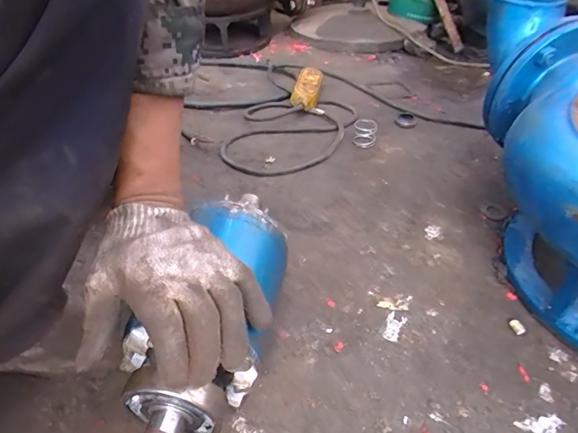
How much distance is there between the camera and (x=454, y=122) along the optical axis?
2.816 feet

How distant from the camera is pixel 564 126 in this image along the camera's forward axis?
1.450 ft

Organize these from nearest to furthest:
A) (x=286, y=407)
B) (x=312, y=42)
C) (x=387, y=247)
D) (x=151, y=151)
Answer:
(x=151, y=151)
(x=286, y=407)
(x=387, y=247)
(x=312, y=42)

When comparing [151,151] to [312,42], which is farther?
[312,42]

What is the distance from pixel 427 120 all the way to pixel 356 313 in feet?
1.752

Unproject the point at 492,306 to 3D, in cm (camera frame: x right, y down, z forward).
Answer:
(25.5, 11.3, 51.7)

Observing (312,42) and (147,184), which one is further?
(312,42)

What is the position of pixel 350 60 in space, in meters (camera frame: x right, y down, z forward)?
(0.178, -0.455, 1.204)

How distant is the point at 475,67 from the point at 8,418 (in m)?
1.172

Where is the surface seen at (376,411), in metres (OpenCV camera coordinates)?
(0.088, 0.198, 0.419)

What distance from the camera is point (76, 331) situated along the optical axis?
0.442m

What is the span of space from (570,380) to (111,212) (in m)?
0.498

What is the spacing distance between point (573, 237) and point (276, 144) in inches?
21.43

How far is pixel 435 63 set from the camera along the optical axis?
1.132m

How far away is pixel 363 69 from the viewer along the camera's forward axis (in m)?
1.160

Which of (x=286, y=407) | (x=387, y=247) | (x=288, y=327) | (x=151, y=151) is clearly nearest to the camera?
(x=151, y=151)

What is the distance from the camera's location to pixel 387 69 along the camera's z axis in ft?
3.736

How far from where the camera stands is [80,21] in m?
0.247

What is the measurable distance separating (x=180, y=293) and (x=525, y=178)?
0.376m

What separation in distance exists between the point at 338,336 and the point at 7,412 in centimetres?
35.2

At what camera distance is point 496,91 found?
0.582 m

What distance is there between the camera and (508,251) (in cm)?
55.1

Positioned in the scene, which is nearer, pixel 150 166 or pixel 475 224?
pixel 150 166
